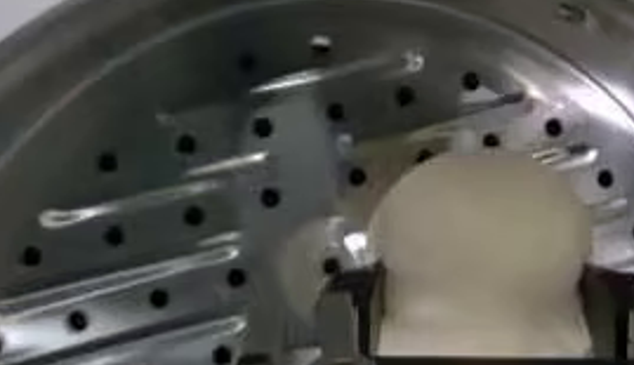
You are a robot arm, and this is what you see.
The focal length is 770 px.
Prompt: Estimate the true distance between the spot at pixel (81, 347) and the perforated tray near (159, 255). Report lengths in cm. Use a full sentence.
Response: The estimated distance from the perforated tray near (159, 255) to the spot at pixel (81, 347) is 3.6 cm.

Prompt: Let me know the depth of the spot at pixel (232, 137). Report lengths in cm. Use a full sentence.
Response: The spot at pixel (232, 137) has a depth from the camera of 26.3 cm.

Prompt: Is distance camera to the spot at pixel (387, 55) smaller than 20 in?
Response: yes

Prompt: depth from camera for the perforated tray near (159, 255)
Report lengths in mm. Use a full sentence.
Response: The distance from the camera to the perforated tray near (159, 255) is 265 mm.

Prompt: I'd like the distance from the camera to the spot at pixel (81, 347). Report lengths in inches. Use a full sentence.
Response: Measured from the camera, the spot at pixel (81, 347) is 10.4 in away.

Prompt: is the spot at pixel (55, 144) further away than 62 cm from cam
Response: no

